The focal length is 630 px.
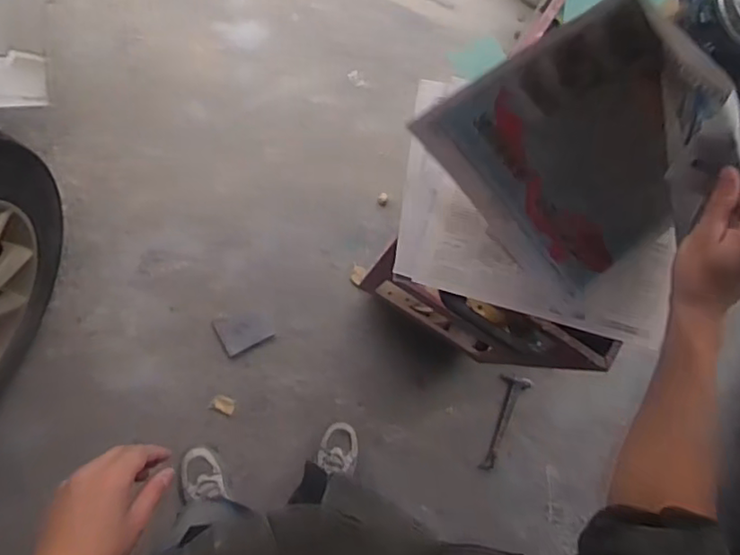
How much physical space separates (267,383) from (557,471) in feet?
2.44

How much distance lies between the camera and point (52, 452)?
4.699 ft

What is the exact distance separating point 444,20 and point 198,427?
3.843 ft

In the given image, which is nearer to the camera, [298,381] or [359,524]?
[359,524]

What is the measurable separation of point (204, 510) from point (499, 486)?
0.73 meters

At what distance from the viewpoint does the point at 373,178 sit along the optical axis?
5.072 ft

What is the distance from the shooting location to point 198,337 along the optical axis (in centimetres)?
150.1

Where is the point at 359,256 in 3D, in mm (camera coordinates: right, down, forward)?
(-24, -52, 1541)

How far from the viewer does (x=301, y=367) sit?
60.88 inches

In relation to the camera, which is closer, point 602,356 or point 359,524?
point 359,524

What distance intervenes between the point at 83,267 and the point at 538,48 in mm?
1208

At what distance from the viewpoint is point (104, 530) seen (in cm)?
51.3

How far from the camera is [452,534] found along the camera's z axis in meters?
1.49

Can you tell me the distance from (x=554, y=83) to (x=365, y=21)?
1.05 meters

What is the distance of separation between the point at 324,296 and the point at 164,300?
37.3 cm

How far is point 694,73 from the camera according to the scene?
0.53m

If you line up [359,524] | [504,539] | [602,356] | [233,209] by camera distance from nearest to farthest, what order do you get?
1. [359,524]
2. [602,356]
3. [504,539]
4. [233,209]

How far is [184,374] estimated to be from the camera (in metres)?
1.48

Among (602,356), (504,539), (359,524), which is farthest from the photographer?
(504,539)

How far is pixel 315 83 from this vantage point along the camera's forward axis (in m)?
1.60

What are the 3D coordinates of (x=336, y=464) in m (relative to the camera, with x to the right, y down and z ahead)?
(-0.075, 0.423, 1.425)

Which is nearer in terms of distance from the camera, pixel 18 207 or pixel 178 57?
pixel 18 207

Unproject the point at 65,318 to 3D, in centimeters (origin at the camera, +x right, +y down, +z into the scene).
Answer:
(-68.8, 9.2, 145.5)
